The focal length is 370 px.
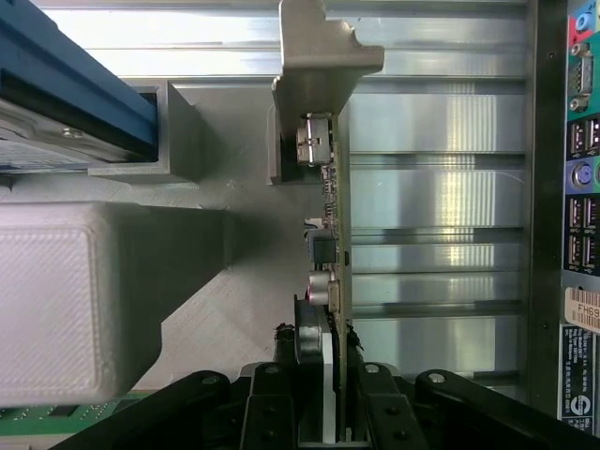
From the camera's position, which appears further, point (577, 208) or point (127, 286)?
point (577, 208)

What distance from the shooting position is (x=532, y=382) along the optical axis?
7.37 inches

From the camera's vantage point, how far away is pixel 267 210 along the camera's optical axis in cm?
18.8

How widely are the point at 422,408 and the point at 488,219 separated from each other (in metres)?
0.13

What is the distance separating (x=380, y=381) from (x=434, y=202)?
121mm

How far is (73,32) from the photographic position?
0.19 meters

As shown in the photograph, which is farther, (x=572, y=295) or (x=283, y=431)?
(x=572, y=295)

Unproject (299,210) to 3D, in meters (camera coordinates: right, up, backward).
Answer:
(0.000, 0.010, -0.189)

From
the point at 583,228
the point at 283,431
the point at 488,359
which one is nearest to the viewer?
the point at 283,431

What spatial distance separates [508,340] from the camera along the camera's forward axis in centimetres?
20.0

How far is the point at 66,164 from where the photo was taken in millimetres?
154

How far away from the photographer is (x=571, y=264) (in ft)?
0.58

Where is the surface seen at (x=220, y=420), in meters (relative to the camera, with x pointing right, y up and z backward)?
(-0.021, -0.050, -0.097)

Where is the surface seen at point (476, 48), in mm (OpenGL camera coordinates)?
(94, 95, -193)

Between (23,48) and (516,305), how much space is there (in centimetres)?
22.9

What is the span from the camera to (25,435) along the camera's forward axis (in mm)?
163

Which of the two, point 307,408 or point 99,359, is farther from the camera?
point 307,408

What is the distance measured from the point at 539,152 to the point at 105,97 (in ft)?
0.62

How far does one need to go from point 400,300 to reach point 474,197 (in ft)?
0.22

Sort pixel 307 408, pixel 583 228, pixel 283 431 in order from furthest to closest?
pixel 583 228 > pixel 307 408 > pixel 283 431

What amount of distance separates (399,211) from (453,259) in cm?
3.9

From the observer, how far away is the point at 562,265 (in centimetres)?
18.1

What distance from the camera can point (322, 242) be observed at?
0.424 ft
